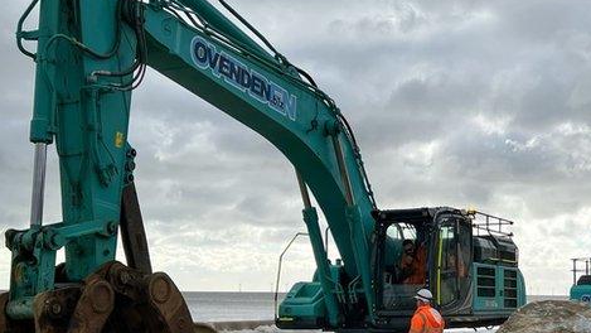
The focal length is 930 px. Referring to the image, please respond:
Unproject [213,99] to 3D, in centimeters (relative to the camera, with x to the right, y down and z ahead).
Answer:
(-82, -68, 981)

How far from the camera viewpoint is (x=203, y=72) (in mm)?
9402

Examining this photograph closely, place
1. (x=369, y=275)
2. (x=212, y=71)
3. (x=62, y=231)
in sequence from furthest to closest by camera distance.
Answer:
(x=369, y=275), (x=212, y=71), (x=62, y=231)

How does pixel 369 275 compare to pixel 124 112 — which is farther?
pixel 369 275

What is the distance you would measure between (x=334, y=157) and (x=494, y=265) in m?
3.11

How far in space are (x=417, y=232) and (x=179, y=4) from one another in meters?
4.37

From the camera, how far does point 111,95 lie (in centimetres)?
830

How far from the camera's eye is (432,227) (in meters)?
11.3

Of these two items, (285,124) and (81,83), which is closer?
(81,83)

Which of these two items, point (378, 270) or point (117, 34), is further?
point (378, 270)

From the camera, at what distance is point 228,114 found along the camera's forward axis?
1013 centimetres

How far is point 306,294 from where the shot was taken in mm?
12368

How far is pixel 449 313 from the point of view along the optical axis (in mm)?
11350

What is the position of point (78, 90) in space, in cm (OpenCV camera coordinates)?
(-179, -62, 813)

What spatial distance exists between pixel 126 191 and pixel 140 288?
3.75ft

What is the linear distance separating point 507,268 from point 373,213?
2602 mm

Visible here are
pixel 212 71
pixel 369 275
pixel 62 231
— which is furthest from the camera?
pixel 369 275

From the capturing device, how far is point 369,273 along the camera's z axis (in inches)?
456

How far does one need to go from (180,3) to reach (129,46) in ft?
3.74

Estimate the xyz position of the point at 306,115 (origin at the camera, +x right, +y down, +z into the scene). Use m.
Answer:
(0.14, -0.58, 10.81)

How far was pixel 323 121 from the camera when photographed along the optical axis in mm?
11036

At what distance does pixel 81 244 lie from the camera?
7772 mm

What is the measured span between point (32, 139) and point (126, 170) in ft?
3.29
